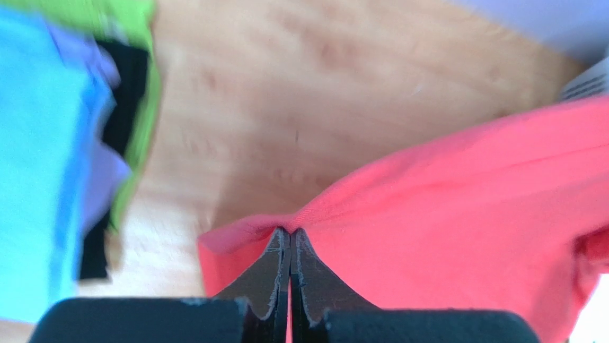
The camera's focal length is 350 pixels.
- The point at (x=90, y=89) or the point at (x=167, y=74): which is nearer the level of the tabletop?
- The point at (x=167, y=74).
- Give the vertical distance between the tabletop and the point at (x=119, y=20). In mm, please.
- Roughly 21 millimetres.
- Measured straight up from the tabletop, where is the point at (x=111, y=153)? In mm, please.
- Roughly 71 millimetres.
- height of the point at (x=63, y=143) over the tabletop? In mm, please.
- Roughly 135 millimetres.
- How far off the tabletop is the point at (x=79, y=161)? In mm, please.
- Roughly 123 millimetres.
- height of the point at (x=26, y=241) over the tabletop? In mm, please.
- Roughly 125 millimetres.
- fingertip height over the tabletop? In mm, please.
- Roughly 284 millimetres.
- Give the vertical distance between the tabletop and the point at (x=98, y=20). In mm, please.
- Roughly 42 millimetres.
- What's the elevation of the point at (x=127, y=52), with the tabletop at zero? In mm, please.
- Roughly 73 millimetres.
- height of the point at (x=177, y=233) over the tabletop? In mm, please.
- Roughly 0 millimetres.
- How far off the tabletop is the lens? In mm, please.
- Roughly 429 millimetres.
